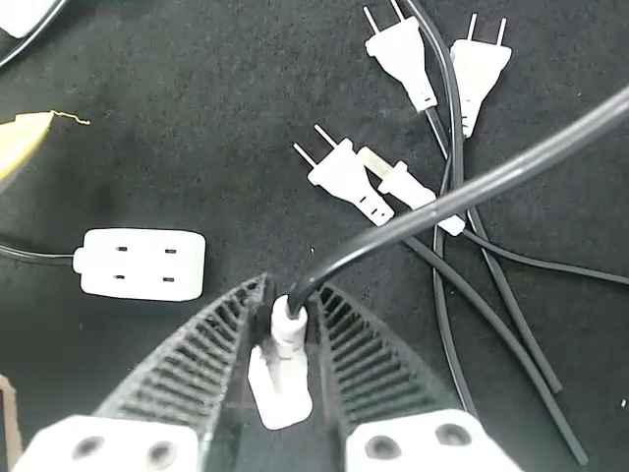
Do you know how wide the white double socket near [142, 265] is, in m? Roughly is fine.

That'd be about 0.03 m.

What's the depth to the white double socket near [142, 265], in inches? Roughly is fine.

Roughly 7 in from the viewpoint.

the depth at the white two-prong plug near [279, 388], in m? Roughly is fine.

Looks like 0.13 m.

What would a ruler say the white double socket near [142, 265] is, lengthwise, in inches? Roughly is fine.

2 in, roughly.

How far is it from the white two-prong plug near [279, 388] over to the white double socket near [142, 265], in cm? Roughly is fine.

Somewhere around 9 cm.

